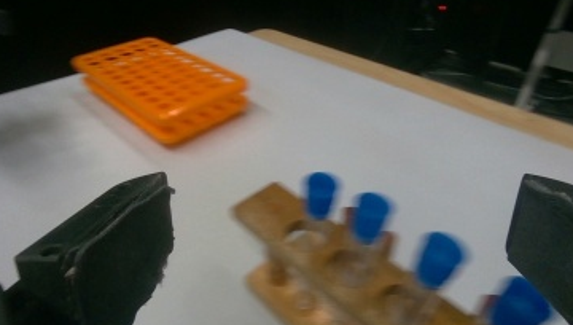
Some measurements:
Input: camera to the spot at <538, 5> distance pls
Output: 172.0 centimeters
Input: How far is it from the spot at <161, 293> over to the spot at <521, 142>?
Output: 40.2 centimeters
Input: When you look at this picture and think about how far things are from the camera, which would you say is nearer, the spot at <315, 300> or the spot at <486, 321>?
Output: the spot at <486, 321>
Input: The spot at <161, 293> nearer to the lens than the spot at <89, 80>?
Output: yes
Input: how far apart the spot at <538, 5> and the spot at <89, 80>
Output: 211.9 centimeters
